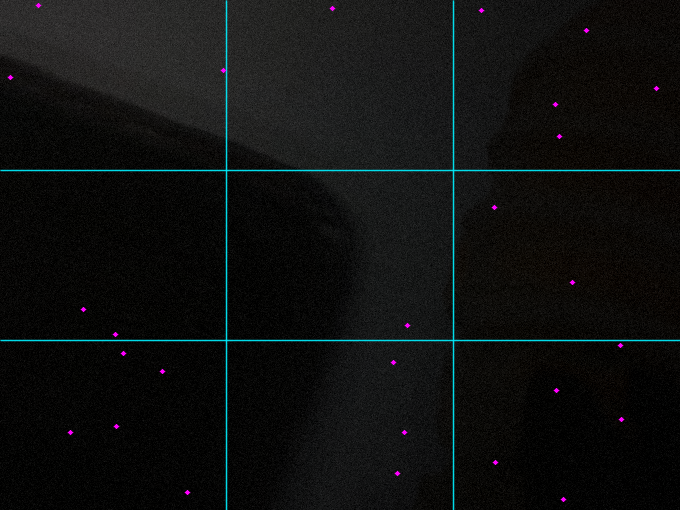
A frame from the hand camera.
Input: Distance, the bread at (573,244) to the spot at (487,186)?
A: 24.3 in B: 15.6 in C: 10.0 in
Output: C: 10.0 in
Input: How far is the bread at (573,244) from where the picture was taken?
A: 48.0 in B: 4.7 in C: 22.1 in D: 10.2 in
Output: B: 4.7 in
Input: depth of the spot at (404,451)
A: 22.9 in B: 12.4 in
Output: B: 12.4 in
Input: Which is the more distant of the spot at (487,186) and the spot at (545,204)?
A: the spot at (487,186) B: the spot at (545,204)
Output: A: the spot at (487,186)
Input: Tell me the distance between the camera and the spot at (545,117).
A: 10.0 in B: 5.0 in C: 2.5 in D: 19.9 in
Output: B: 5.0 in
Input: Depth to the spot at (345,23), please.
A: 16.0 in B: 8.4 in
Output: A: 16.0 in
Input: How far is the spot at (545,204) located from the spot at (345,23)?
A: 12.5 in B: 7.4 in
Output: A: 12.5 in
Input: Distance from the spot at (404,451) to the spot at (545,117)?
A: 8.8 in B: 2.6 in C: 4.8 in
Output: A: 8.8 in
